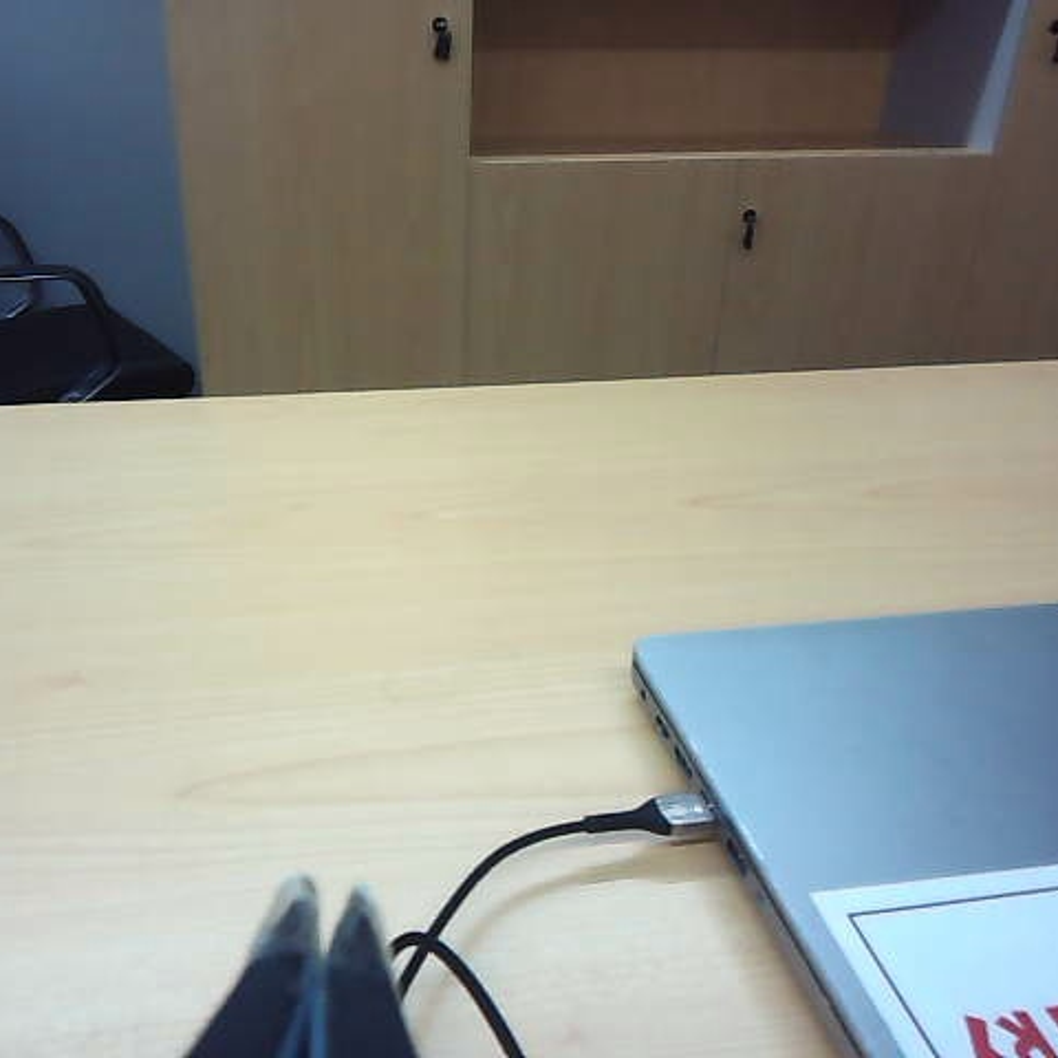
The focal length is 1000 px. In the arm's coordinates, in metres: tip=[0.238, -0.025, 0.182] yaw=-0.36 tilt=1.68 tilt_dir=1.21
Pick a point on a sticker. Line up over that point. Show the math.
Sticker: at (973, 964)
Going straight down, the gripper lands: below the image
Error right in the image ≈ 0.145 m
Error up in the image ≈ 0.124 m
Image right, in the arm's axes = (cos(yaw), sin(yaw)) = (cos(-0.36), sin(-0.36)) = (0.936, -0.352)
Image up, in the arm's axes = (-sin(yaw), cos(yaw)) = (0.352, 0.936)
Move = error right × image right + error up × image up = 0.145 × (0.936, -0.352) + 0.124 × (0.352, 0.936) = (0.179, 0.065) m
Target = tip + move = (0.238, -0.025) + (0.179, 0.065) = (0.417, 0.040) m
Length of the move = √(0.179² + 0.065²) = 0.190 m
Lined up to begin with (within 0.02 m)? 0.190 ≥ 0.02, so no
